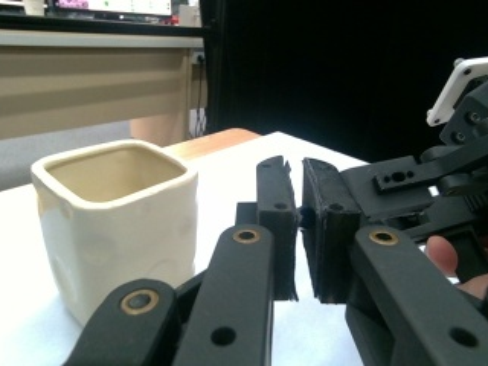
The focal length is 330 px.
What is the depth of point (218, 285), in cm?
5.9
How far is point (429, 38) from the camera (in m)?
0.901
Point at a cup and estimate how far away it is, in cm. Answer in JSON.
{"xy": [116, 186], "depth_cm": 24.9}
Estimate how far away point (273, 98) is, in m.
1.330
